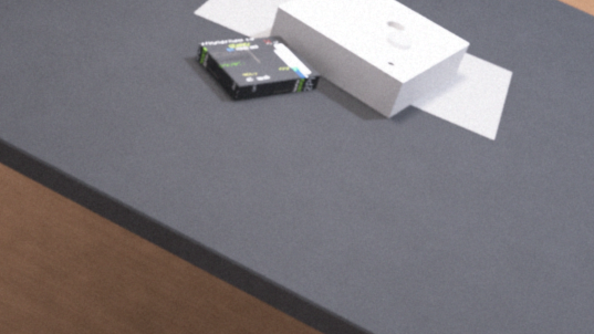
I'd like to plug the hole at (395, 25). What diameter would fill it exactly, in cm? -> 3
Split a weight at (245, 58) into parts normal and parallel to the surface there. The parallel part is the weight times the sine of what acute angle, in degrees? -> 0
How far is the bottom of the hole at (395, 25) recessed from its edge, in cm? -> 1
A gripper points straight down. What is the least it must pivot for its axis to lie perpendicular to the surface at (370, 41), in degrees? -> 0
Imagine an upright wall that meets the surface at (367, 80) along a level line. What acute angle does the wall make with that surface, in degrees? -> 0
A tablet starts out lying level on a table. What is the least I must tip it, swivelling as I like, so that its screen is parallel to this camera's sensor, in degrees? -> 55
